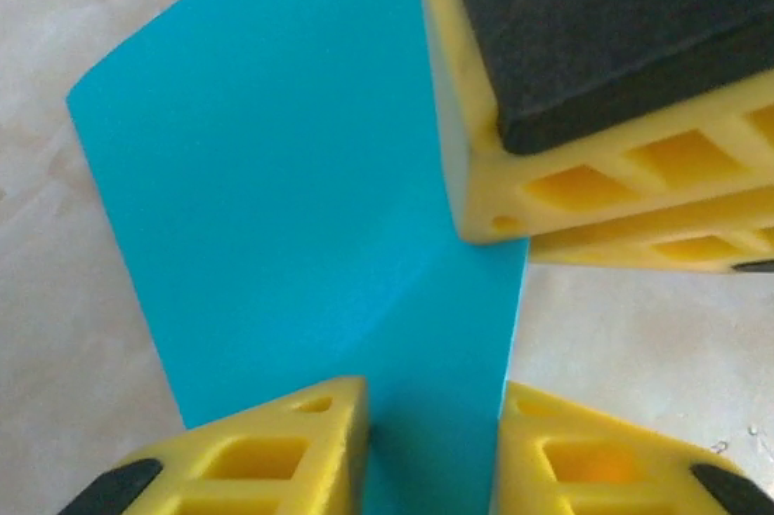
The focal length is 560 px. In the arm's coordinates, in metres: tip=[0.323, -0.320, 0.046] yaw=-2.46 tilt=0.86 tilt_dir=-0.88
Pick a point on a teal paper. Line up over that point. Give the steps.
Teal paper: pixel (256, 131)
Where the gripper would land: (425, 406)
Offset right in the picture ≈ -0.038 m
Offset up in the picture ≈ 0.059 m
Picture right, in the arm's axes = (cos(yaw), sin(yaw)) = (cos(-2.46), sin(-2.46)) = (-0.777, -0.630)
Picture up, in the arm's axes = (-sin(yaw), cos(yaw)) = (0.630, -0.777)
Move = offset right * picture right + offset up * picture up = -0.038 * (-0.777, -0.630) + 0.059 * (0.630, -0.777) = (0.067, -0.022) m
Target = tip + move = (0.323, -0.320) + (0.067, -0.022) = (0.390, -0.342) m
Distance to move = sqrt(0.067^2 + (-0.022)^2) = 0.071 m
Lined up before the move (within 0.02 m)? 0.071 >= 0.02, so no
